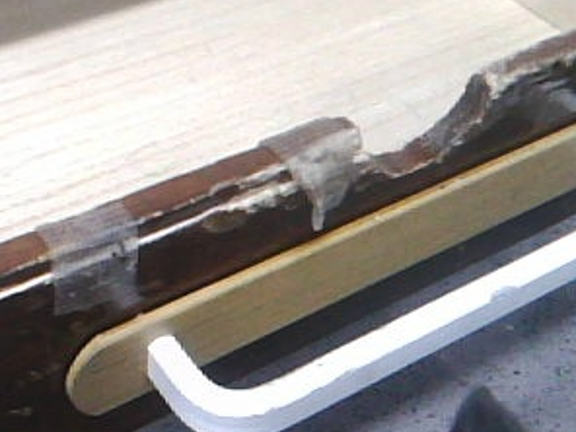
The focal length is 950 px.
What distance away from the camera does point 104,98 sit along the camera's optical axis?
1.113 ft

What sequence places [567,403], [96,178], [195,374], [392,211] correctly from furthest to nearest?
1. [567,403]
2. [96,178]
3. [392,211]
4. [195,374]

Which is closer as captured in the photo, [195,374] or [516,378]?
[195,374]

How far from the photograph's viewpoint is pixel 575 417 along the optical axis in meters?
0.398

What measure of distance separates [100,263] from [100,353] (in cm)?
2.6

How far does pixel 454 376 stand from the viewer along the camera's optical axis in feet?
1.340

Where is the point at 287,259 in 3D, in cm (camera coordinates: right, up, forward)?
(0.0, -1.0, 22.9)

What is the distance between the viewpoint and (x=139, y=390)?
0.750 ft

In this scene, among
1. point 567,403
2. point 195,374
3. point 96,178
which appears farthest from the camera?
point 567,403

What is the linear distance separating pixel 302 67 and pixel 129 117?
0.071 m

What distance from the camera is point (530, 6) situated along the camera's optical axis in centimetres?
39.8

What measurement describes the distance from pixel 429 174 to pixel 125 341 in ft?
0.291

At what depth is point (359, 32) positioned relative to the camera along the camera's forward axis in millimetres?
381

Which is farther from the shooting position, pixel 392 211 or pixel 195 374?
pixel 392 211

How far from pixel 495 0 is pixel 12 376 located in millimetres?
273

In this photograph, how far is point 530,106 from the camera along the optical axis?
0.258 m

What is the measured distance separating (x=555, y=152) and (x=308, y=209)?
0.280 ft

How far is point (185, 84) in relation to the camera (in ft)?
1.142

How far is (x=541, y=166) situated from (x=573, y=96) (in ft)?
0.066

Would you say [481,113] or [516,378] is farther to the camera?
[516,378]

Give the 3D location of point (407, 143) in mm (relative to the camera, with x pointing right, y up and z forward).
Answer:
(30, 18, 249)

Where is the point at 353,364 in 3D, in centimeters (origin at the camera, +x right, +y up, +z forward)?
(1.5, -3.4, 22.2)

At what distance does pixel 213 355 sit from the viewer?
0.234m
